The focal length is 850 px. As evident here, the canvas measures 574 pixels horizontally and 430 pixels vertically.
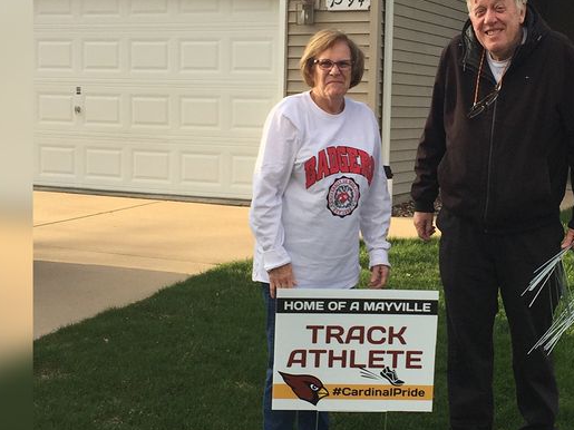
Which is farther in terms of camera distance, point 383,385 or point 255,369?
point 255,369

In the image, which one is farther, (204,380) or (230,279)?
(230,279)

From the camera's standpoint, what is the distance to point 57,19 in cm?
990

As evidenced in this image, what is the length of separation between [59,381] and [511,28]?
259 centimetres

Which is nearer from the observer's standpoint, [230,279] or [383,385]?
[383,385]

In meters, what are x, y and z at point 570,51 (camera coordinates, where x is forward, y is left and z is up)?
(3.00, -1.04, 0.60)

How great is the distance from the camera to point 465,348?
331 cm

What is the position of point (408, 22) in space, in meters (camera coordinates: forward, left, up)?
(8.57, -1.24, 1.97)

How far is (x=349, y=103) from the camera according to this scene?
10.6 feet

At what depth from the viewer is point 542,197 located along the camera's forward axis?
3.05 meters

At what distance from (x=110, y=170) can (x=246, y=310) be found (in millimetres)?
5077

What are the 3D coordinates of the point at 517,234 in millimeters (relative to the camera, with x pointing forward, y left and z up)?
(3113, -863, -75)

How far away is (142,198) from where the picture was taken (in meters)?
9.57

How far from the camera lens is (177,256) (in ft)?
21.7

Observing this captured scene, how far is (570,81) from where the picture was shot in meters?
2.99

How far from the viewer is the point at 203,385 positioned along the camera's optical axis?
4.07m

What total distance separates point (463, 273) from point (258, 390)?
1249 millimetres

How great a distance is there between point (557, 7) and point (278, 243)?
9699 millimetres

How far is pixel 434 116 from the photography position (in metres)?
3.39

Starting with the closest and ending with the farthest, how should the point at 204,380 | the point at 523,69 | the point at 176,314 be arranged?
the point at 523,69, the point at 204,380, the point at 176,314

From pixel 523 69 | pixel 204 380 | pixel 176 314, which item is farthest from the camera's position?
pixel 176 314

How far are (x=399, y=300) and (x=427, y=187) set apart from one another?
21.3 inches

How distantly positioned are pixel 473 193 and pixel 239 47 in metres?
6.07
